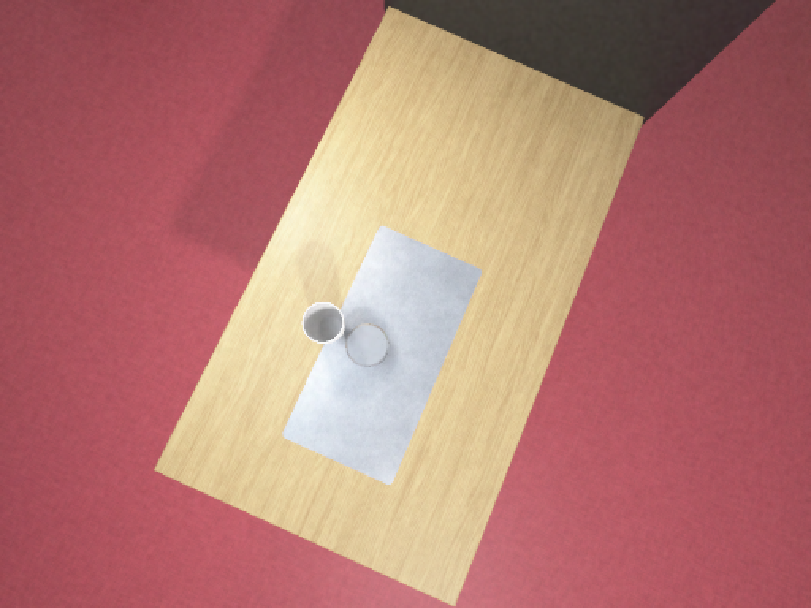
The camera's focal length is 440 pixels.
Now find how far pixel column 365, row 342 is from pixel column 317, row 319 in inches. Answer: 4
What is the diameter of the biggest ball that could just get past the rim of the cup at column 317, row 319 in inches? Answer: 3
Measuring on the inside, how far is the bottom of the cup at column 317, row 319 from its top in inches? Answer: 4
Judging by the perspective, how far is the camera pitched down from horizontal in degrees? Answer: 82
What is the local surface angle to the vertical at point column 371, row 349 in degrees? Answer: 90
